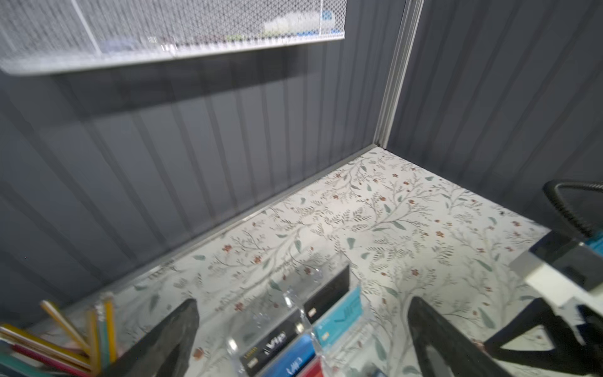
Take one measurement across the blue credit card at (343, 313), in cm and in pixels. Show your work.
Actual size ≈ 8.5 cm
Edge pixels: (318, 340), (360, 297)
Apparent size = √((360 − 318)² + (340 − 297)²) = 60 px
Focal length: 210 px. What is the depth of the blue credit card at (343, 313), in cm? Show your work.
Depth = focal length × actual size ÷ apparent size = 210 × 8.5 ÷ 60 = 29.8 cm
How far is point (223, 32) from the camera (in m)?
0.251
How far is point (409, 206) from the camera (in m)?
0.555
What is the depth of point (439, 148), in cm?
67.6
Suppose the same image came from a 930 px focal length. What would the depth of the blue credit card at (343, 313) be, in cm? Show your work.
Depth = focal length × actual size ÷ apparent size = 930 × 8.5 ÷ 60 = 131.8 cm
